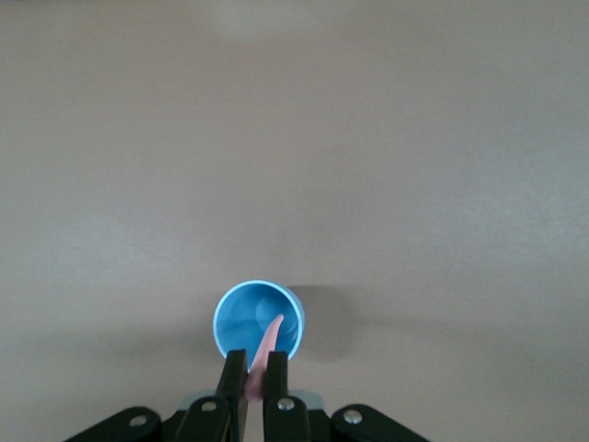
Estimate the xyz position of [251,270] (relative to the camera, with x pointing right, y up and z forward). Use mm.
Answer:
(-48, -55, 444)

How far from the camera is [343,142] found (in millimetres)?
445

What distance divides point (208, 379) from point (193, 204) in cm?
19.6

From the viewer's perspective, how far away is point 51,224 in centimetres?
48.4

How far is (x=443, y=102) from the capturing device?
0.436 m

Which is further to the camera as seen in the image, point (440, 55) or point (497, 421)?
point (440, 55)

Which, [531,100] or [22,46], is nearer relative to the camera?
[531,100]

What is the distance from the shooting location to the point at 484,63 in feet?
1.426

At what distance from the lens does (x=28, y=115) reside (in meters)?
0.504

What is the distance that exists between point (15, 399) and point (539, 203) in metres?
0.635

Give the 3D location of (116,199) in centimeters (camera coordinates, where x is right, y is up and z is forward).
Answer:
(-21.3, 2.6, 47.5)

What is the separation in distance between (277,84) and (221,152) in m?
0.101

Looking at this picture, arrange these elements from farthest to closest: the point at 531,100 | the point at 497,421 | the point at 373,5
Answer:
the point at 373,5 → the point at 531,100 → the point at 497,421

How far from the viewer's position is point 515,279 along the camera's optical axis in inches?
16.07

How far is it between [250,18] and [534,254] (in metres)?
0.408

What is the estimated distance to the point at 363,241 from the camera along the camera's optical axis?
432 millimetres

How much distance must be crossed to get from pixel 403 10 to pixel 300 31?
11.8 cm

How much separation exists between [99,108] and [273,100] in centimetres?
22.0

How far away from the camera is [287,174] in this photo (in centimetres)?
45.0

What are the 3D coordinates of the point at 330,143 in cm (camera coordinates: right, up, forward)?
(3.9, 8.5, 44.7)

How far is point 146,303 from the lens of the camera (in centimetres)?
45.7

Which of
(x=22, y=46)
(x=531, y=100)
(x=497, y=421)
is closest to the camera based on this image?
(x=497, y=421)
